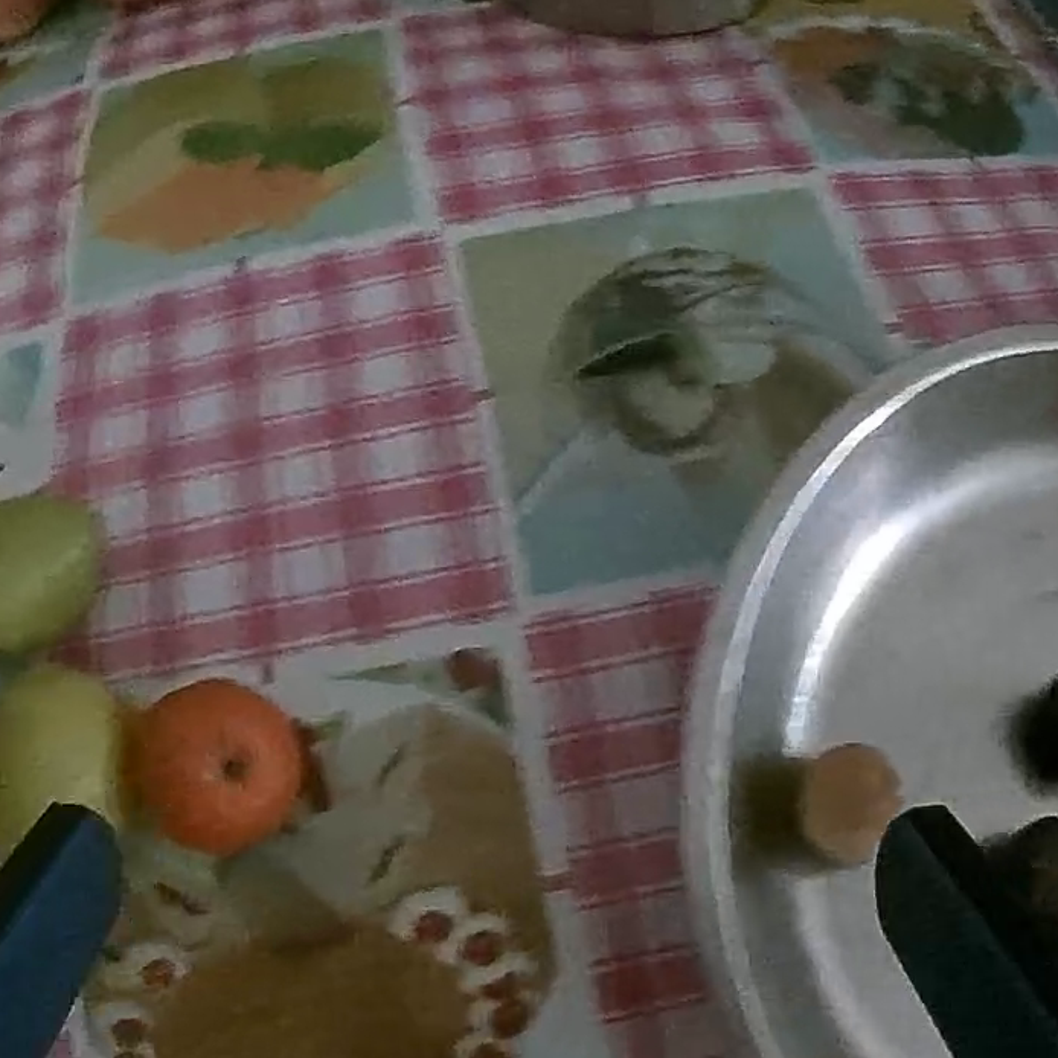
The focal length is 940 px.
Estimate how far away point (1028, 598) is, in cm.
21.3
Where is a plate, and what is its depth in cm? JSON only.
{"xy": [802, 572], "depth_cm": 20.0}
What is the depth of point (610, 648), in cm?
21.7
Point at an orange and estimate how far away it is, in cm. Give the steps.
Position in the image: (212, 764)
Edges: (145, 706), (283, 827)
Apparent size = √((283 - 145)² + (827 - 706)²) = 184 px
True size ≈ 3.9 cm
Depth = focal length · true size / apparent size = 940 · 3.9 / 184 = 19.9 cm
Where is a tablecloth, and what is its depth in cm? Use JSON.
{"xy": [269, 419], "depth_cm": 24.9}
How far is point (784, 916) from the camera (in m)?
0.182
